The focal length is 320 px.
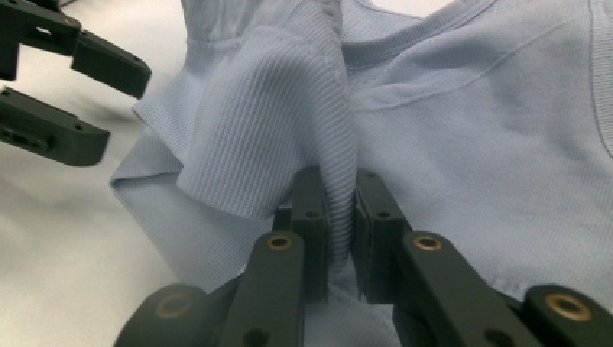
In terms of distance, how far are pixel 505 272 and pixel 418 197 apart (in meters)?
0.05

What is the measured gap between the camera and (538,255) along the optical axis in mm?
140

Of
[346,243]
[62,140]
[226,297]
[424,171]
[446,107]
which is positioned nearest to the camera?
[226,297]

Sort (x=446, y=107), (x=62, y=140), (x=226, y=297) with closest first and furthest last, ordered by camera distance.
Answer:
(x=226, y=297) → (x=62, y=140) → (x=446, y=107)

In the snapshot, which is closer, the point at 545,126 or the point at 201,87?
the point at 201,87

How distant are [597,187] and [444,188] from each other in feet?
0.25

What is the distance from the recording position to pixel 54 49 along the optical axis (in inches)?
6.91

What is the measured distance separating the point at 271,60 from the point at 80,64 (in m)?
0.15

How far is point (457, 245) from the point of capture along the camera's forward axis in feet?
0.48

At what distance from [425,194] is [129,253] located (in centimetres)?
15.1

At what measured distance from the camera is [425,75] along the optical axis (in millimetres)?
219

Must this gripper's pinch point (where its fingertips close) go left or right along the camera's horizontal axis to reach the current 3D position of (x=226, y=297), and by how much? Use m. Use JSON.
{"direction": "left", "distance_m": 0.025}

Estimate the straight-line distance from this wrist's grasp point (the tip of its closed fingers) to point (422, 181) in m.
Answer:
0.08

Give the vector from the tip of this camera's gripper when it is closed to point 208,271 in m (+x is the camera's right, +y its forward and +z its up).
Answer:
(-0.052, 0.026, -0.037)

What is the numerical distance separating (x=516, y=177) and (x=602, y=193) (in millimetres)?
38

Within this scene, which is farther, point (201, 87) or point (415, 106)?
point (415, 106)

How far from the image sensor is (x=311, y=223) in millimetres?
76

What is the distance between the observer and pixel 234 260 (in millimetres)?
138

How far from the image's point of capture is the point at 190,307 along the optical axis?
0.06 m

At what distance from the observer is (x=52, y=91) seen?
232mm

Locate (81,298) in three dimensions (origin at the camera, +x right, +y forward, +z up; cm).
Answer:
(-10.1, 14.0, -5.7)

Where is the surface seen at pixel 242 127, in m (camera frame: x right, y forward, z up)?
(-0.020, 0.101, 0.014)

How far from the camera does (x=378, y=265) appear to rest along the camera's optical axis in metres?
0.08

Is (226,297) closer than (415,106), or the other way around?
(226,297)

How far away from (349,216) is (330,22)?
0.266 ft

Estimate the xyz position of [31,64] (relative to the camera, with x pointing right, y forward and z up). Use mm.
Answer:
(-224, 254, 89)

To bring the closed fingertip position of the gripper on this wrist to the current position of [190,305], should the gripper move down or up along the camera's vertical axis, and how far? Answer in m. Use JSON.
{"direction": "down", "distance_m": 0.017}
